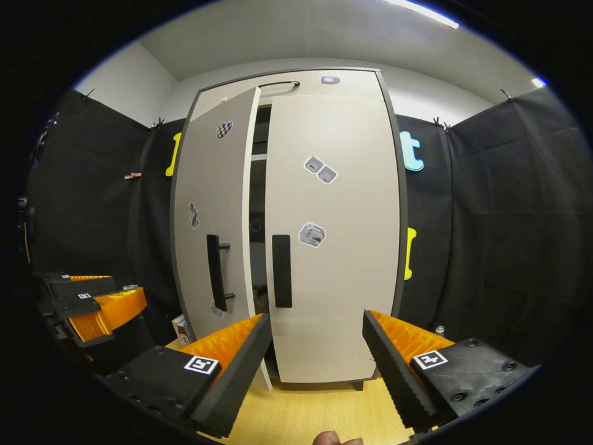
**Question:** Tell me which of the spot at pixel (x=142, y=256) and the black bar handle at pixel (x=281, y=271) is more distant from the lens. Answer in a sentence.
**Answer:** I think the spot at pixel (x=142, y=256).

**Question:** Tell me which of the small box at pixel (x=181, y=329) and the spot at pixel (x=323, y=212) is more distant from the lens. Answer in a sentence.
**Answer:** I think the small box at pixel (x=181, y=329).

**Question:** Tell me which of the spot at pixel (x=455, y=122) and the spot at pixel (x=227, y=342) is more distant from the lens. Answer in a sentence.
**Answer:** I think the spot at pixel (x=455, y=122).

